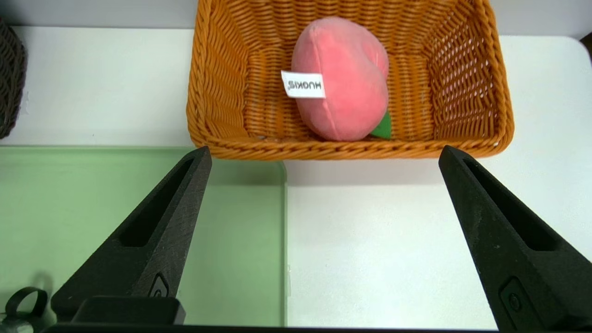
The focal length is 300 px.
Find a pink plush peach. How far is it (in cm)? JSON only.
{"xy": [342, 78], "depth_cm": 24.7}
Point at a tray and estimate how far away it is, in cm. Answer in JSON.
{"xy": [93, 184], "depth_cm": 33.0}
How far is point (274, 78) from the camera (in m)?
0.359
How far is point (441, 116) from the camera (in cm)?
34.3
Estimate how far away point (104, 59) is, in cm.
37.4
